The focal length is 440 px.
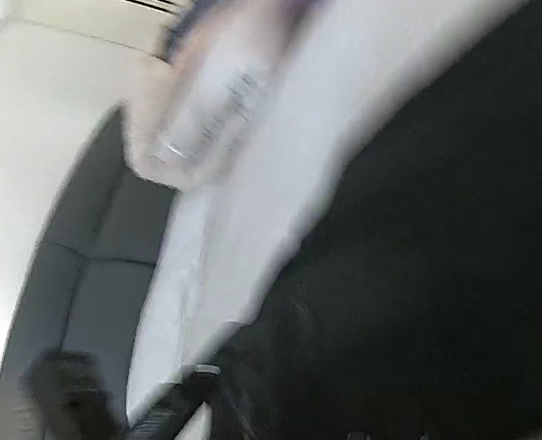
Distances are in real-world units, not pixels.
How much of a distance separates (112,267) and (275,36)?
1025 millimetres

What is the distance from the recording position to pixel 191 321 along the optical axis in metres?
1.104

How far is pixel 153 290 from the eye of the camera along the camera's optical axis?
4.970 ft

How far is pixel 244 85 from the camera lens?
108.8cm

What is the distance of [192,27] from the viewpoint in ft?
3.781

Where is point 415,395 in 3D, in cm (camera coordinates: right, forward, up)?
(6.3, 17.6, -7.7)

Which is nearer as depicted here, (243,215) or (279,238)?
(279,238)

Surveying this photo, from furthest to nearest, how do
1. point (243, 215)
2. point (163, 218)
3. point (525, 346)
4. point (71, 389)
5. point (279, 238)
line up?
point (163, 218)
point (243, 215)
point (279, 238)
point (71, 389)
point (525, 346)

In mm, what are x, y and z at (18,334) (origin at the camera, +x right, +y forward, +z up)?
(-959, 1406, -341)

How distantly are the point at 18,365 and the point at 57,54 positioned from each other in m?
1.888

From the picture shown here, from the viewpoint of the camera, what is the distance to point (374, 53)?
0.438 metres

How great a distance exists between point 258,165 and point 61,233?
1.157 meters

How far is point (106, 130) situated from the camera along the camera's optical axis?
2.004 m

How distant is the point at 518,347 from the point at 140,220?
5.704 ft

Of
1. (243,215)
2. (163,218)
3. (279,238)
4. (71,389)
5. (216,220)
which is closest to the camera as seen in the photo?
(71,389)

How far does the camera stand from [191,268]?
137.6cm

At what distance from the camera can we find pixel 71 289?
60.65 inches

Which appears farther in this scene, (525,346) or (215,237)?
(215,237)

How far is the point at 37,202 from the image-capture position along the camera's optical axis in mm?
1800

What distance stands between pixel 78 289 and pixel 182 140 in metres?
0.705

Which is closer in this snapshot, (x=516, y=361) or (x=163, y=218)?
(x=516, y=361)

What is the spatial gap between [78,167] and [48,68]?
96.6 centimetres

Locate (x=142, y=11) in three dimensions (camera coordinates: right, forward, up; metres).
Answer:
(-0.836, 2.392, 1.282)
